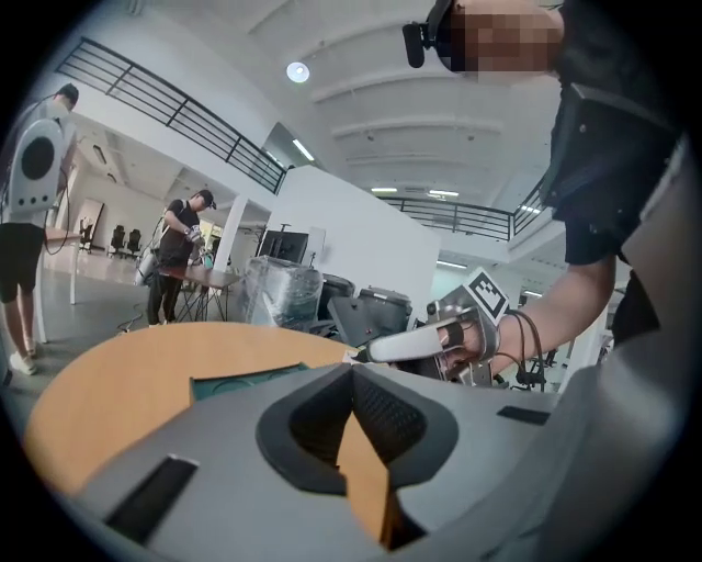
**Question:** Does pixel column 281, row 318 or the box near column 248, row 380 sit farther from the camera?
**Answer:** Pixel column 281, row 318 is the more distant one.

**Question:** Does pixel column 477, row 226 or pixel column 207, row 272 sit farther from the camera?
**Answer:** Pixel column 477, row 226 is the more distant one.

**Question:** Does pixel column 276, row 272 or pixel column 355, row 273 sit farther from the camera?
**Answer:** Pixel column 355, row 273 is the more distant one.

**Question:** Does pixel column 389, row 381 or pixel column 281, row 205 sit farther from the camera?
**Answer:** Pixel column 281, row 205 is the more distant one.

